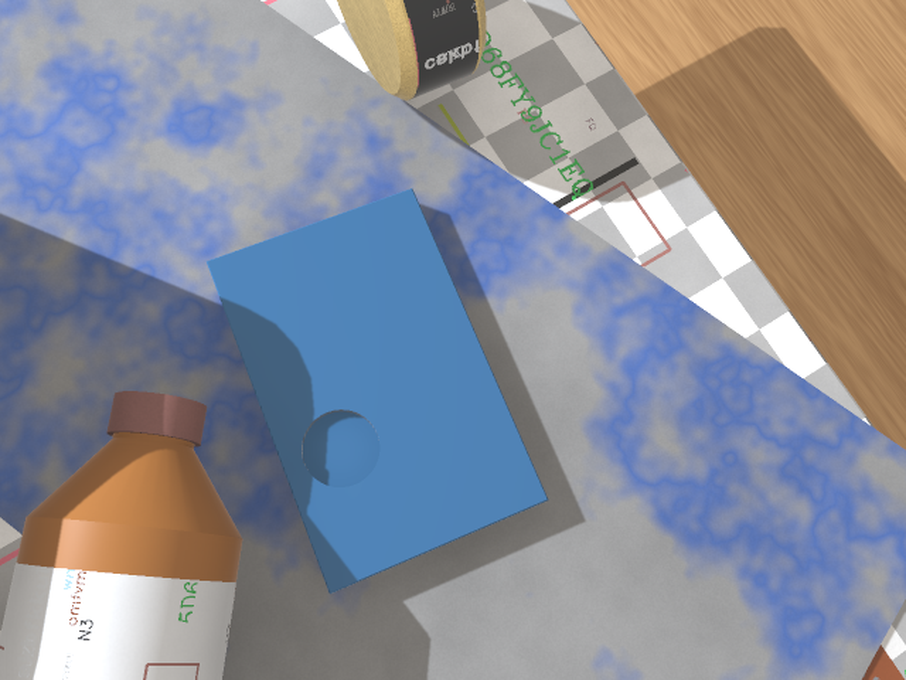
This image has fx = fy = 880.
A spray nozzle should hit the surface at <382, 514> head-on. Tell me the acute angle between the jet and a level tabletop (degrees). Roughly 90°
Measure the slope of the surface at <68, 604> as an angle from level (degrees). Roughly 11°
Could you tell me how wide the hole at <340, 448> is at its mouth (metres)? Roughly 0.028 m
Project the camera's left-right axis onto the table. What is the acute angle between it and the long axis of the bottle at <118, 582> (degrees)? Roughly 85°
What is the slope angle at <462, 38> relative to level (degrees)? Roughly 72°
